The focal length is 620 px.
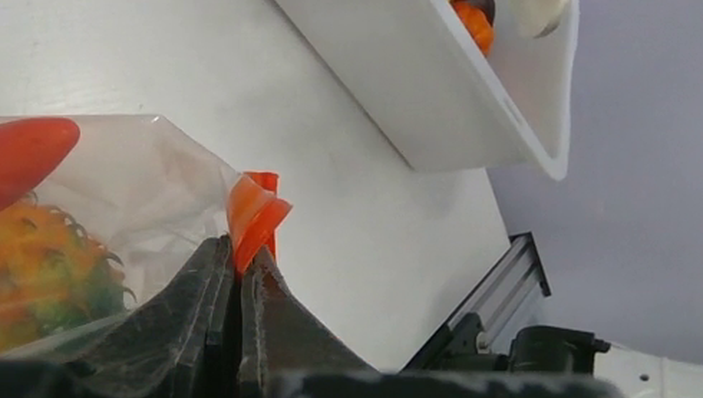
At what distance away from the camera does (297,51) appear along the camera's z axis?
1.842ft

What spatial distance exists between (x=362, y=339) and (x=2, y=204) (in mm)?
361

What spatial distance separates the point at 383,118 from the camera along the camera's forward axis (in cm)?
62.0

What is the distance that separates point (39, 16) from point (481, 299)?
56.8cm

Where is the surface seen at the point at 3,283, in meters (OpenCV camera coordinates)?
(-0.160, 0.039, 0.267)

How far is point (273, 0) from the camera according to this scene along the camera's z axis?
1.789ft

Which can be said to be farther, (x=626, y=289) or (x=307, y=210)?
(x=626, y=289)

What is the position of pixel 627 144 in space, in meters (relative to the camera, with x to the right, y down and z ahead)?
(0.332, -0.068, 0.812)

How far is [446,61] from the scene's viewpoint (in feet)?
1.692

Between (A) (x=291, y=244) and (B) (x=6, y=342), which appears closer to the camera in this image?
(B) (x=6, y=342)

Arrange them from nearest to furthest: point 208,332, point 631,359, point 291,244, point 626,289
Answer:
point 208,332, point 291,244, point 631,359, point 626,289

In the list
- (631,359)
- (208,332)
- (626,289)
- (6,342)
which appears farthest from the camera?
(626,289)

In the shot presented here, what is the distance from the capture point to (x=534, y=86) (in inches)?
27.15

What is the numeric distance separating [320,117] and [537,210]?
427mm

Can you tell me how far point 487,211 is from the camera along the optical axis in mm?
811

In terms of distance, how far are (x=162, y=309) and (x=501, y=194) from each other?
0.834 meters

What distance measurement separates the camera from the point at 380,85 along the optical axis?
0.577m

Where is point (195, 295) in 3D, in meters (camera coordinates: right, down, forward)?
(-0.027, 0.017, 0.105)

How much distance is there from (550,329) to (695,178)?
0.335 meters

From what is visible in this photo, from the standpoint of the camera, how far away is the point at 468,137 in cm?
59.2

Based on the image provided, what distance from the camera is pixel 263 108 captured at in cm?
51.1

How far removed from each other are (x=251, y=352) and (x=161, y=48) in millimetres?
396

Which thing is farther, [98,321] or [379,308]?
[379,308]
